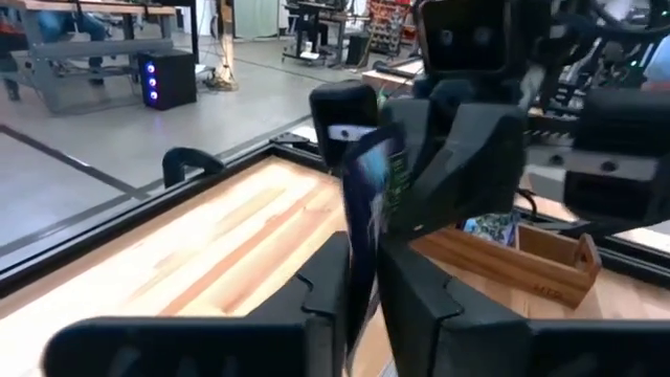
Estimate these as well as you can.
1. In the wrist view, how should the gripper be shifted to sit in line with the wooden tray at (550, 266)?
9.4 inches to the right; 6.4 inches down
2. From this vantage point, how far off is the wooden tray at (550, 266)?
15.5 inches
